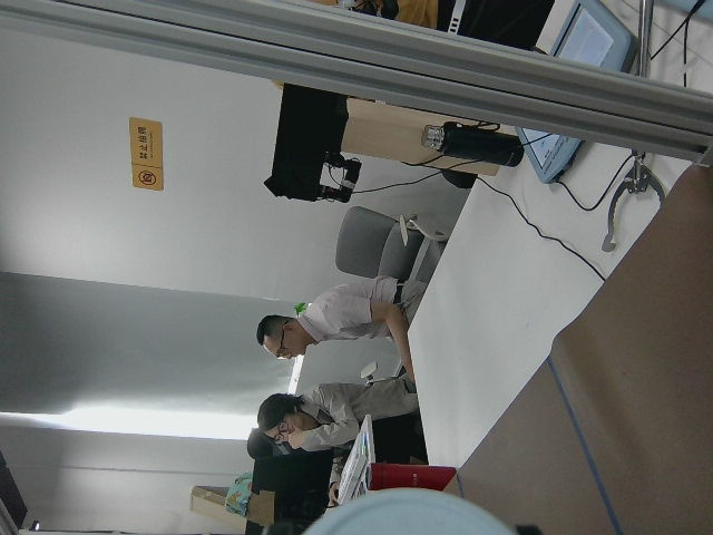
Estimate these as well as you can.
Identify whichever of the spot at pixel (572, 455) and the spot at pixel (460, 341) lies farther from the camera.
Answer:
spot at pixel (460, 341)
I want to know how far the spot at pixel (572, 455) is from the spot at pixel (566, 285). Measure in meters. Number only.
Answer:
0.336
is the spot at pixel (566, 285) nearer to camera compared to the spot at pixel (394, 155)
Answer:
yes
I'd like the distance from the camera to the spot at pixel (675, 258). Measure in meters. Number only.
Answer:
0.577
